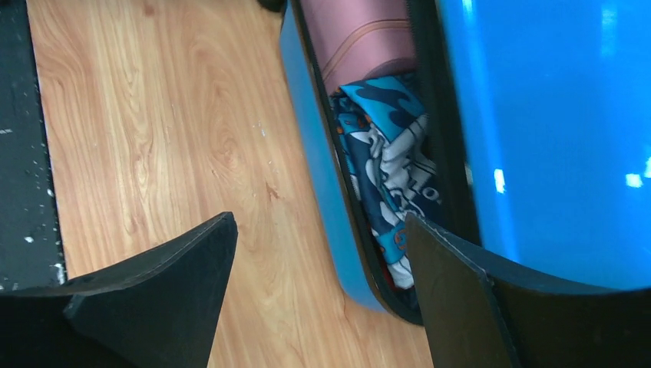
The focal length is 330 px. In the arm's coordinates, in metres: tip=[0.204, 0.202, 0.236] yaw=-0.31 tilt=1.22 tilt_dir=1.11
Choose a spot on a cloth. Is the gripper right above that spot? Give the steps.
Cloth: at (378, 109)
Spot straight below the gripper: (238, 260)
Offset right in the picture ~ 0.086 m
Offset up in the picture ~ 0.115 m
Picture right, in the arm's axes = (cos(yaw), sin(yaw)) = (cos(-0.31), sin(-0.31)) = (0.952, -0.305)
Picture up, in the arm's axes = (-sin(yaw), cos(yaw)) = (0.305, 0.952)
Move = offset right * picture right + offset up * picture up = 0.086 * (0.952, -0.305) + 0.115 * (0.305, 0.952) = (0.117, 0.083) m
Goal = tip + move = (0.204, 0.202) + (0.117, 0.083) = (0.321, 0.285) m
Length of the move = sqrt(0.117**2 + 0.083**2) = 0.143 m
Lined up (within 0.02 m)? 0.143 >= 0.02, so no
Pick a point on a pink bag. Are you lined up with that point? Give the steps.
Pink bag: at (360, 32)
Spot straight below the gripper: (238, 260)
Offset right in the picture ~ 0.069 m
Offset up in the picture ~ 0.187 m
Picture right, in the arm's axes = (cos(yaw), sin(yaw)) = (cos(-0.31), sin(-0.31)) = (0.952, -0.305)
Picture up, in the arm's axes = (-sin(yaw), cos(yaw)) = (0.305, 0.952)
Move = offset right * picture right + offset up * picture up = 0.069 * (0.952, -0.305) + 0.187 * (0.305, 0.952) = (0.123, 0.157) m
Goal = tip + move = (0.204, 0.202) + (0.123, 0.157) = (0.327, 0.359) m
Length of the move = sqrt(0.123**2 + 0.157**2) = 0.199 m
Lined up (within 0.02 m)? 0.199 >= 0.02, so no
